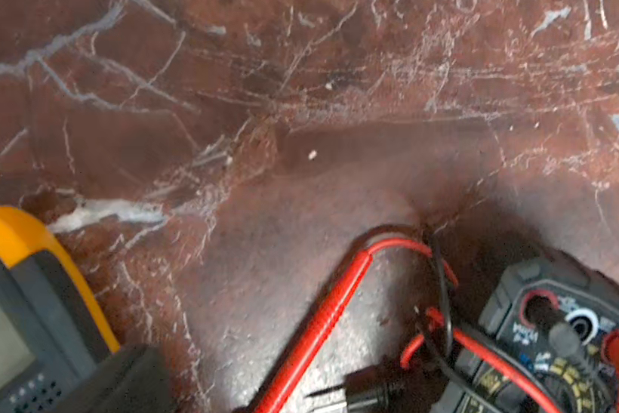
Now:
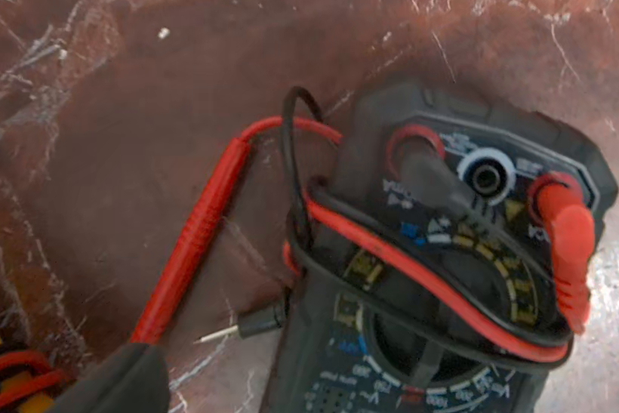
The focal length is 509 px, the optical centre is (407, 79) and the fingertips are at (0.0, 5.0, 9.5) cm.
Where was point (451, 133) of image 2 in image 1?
[564, 296]
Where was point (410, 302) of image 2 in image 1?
[515, 409]
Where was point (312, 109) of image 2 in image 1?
[423, 234]
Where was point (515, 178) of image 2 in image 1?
[597, 330]
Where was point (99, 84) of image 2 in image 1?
[254, 189]
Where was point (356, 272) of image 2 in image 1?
[482, 385]
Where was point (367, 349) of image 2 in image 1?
out of view
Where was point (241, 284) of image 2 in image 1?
[345, 366]
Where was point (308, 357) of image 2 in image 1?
out of view
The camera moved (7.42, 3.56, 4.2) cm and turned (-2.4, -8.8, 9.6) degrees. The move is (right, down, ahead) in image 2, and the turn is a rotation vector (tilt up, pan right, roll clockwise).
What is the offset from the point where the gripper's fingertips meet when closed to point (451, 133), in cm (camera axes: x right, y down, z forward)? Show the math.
In image 1: (564, 296)
Lens distortion: small
Without the rotation = (564, 296) rotated by (2.4, 8.8, -9.6) degrees = (686, 248)
Parallax in x = 686 − 451 = 235 px
Pixels from centre = 686 − 407 = 279 px
Depth = (focal length × move right − pixels from centre × move ahead) / parallax = (509 × 7.42 − 279 × 4.2) / 235 = (3776.78 − 1171.8) / 235 = 2604.98 / 235 = 11.1 cm
Right of the camera = (x − centre x) × depth / focal length = (451 − 407) × 11.1 / 509 = 1.0 cm
Down from the camera = (y − centre y) × depth / focal length = (133 − 79) × 11.1 / 509 = 1.2 cm
From the fingertips = (right, down, depth) − fingertips = (1.0, 1.2, 11.1) − (0.0, 5.0, 9.5) = (1.0, -3.8, 1.6) cm
Between the fingers? no
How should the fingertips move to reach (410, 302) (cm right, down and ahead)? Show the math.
In image 1: (515, 409)
Lens distortion: small
Without the rotation = (515, 409) rotated by (2.4, 8.8, -9.6) degrees = (650, 367)
Parallax in x = 650 − 410 = 240 px
Pixels from centre = 650 − 407 = 243 px
Depth = (focal length × move right − pixels from centre × move ahead) / parallax = (509 × 7.42 − 243 × 4.2) / 240 = (3776.78 − 1020.6) / 240 = 2756.18 / 240 = 11.5 cm
Right of the camera ≈ 0.1 cm
Down from the camera ≈ 4.7 cm
From the fingertips = (right, down, depth) − fingertips = (0.1, 4.7, 11.5) − (0.0, 5.0, 9.5) = (0.1, -0.3, 2.0) cm
Between the fingers? no
